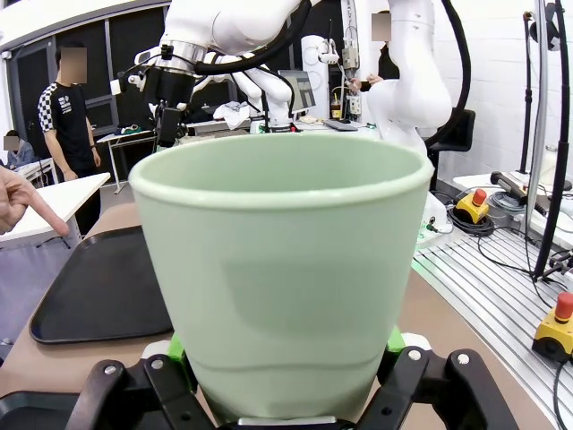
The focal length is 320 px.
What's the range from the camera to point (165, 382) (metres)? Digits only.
0.085
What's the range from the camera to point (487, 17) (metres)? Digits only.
2.060
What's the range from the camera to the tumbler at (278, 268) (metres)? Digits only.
0.062
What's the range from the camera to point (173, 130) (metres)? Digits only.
0.487
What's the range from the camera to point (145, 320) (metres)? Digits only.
0.378
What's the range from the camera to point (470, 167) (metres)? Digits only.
2.782
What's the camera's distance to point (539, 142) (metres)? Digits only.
0.632
